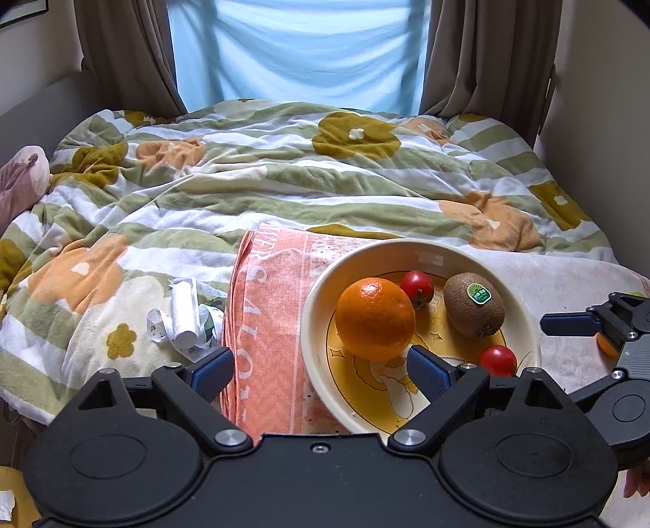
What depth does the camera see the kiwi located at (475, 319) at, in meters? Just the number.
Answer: 0.220
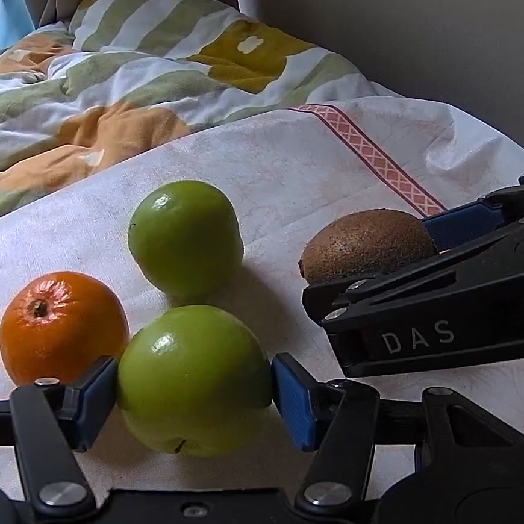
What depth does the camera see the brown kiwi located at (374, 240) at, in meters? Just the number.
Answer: 0.181
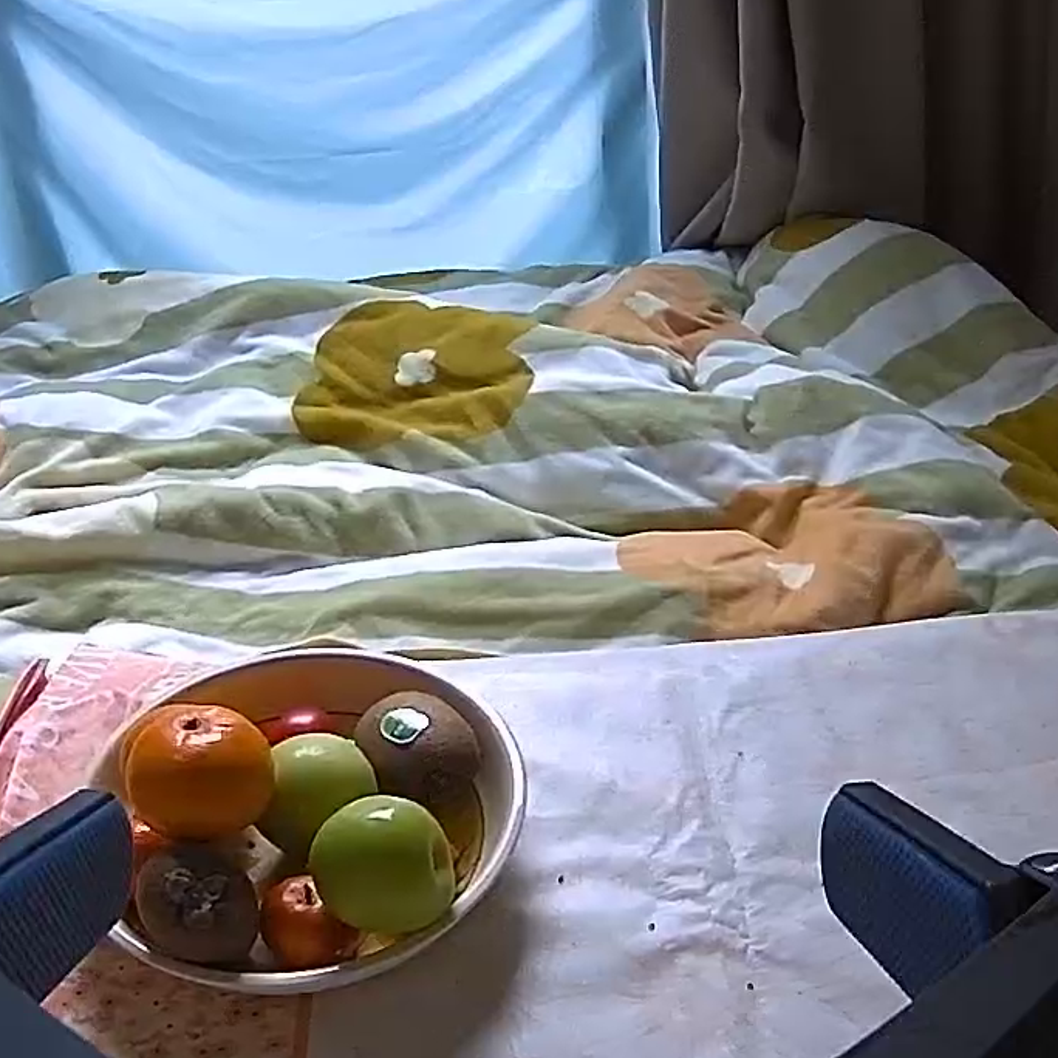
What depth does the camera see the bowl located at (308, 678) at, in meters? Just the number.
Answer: 0.561
